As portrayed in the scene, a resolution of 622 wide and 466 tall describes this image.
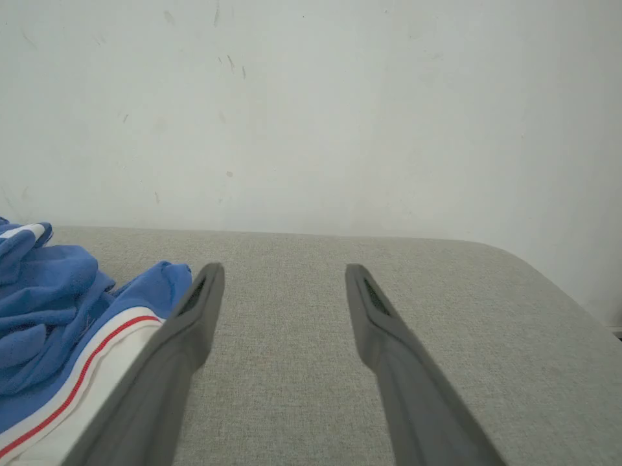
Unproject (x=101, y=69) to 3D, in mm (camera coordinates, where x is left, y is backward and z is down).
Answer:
(301, -430, -236)

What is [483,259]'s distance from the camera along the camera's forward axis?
1.445 ft

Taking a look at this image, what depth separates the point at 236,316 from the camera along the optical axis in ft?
0.911

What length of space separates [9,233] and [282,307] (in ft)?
0.703

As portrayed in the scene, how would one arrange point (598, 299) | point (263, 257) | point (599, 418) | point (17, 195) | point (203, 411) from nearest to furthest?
point (203, 411) < point (599, 418) < point (263, 257) < point (17, 195) < point (598, 299)

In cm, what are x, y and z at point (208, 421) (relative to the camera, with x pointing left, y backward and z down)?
(6.5, -19.7, 11.9)

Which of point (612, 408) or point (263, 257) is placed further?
point (263, 257)

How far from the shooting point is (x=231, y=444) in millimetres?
187

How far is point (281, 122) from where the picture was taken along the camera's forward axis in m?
0.492

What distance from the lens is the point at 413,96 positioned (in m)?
0.489

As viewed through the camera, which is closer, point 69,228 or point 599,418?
point 599,418

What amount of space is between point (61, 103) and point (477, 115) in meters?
0.636

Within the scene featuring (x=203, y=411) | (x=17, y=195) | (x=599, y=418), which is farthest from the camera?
(x=17, y=195)

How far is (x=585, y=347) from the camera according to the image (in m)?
0.303

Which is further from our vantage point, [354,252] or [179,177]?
[179,177]

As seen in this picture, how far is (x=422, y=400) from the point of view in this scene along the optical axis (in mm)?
64

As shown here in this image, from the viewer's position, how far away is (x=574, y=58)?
1.566ft

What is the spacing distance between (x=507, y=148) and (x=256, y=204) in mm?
426

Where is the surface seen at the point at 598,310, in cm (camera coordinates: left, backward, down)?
(-65.3, -76.1, 17.8)

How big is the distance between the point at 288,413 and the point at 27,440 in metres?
0.147

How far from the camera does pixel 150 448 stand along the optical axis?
5.8 centimetres

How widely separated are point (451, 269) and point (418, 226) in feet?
0.706

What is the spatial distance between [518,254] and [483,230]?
0.324 feet
